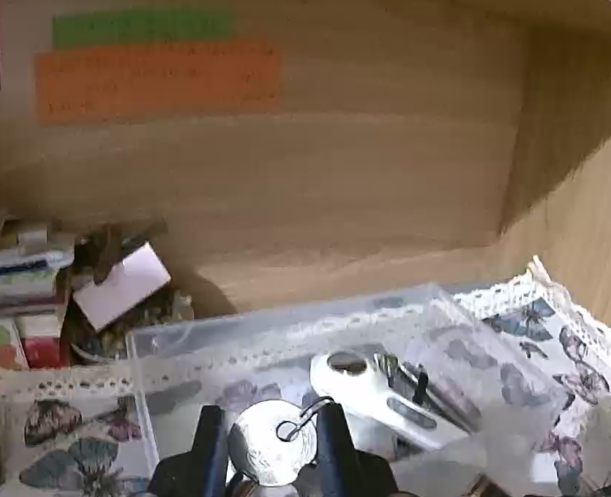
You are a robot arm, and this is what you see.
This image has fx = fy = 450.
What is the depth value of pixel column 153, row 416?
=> 30.3 centimetres
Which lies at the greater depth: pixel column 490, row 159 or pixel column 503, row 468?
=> Pixel column 490, row 159
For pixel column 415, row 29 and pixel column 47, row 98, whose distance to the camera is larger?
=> Pixel column 415, row 29
